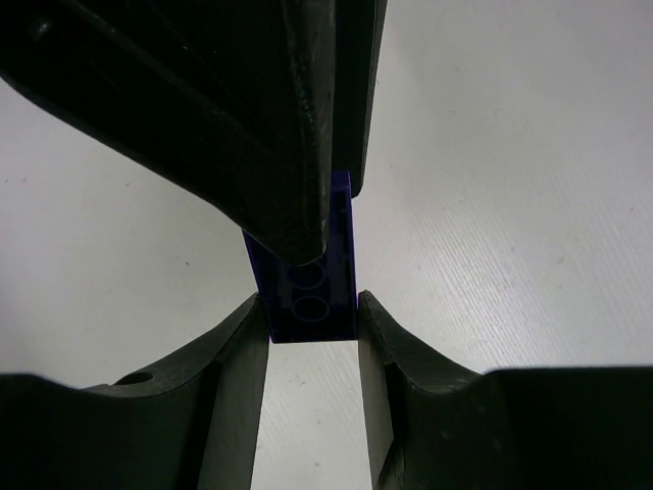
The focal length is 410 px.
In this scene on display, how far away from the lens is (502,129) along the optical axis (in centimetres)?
31.4

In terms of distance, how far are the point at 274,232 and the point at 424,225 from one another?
0.778ft

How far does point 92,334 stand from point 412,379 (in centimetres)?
35.0

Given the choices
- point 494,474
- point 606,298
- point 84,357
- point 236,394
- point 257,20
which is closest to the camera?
point 494,474

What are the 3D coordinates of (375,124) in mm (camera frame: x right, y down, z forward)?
(38, -99, 321)

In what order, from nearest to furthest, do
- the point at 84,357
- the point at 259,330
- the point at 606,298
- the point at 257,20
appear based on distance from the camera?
the point at 257,20
the point at 259,330
the point at 606,298
the point at 84,357

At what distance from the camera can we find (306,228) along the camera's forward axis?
9.4 cm

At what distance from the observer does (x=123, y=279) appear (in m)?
0.338

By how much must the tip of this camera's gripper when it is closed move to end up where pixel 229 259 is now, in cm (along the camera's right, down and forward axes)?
(-7.6, -1.0, 18.2)

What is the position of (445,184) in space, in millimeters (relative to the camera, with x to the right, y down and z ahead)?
(92, -50, 317)

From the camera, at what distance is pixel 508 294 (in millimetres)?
314

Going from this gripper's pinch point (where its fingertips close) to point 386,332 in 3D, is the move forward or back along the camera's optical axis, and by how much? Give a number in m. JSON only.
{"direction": "back", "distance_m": 0.048}

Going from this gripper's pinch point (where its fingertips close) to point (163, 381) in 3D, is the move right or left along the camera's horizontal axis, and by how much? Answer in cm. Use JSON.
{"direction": "left", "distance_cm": 2.4}

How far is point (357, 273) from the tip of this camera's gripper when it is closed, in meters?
0.176

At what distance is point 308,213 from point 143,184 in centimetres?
29.0

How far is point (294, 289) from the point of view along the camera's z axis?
128 millimetres

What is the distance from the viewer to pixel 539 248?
312 millimetres

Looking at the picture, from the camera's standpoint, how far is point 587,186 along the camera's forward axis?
0.309 meters

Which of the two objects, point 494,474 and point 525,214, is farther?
point 525,214

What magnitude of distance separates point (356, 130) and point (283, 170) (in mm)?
34

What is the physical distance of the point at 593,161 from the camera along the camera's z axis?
309 mm

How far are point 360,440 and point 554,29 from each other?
359mm

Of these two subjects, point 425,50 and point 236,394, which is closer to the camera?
point 236,394

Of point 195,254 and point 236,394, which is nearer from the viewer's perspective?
point 236,394

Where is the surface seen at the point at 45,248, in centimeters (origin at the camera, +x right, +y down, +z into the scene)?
(-24.4, 0.0, 34.3)

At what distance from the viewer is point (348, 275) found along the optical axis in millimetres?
123

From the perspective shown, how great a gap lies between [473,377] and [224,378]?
48 millimetres
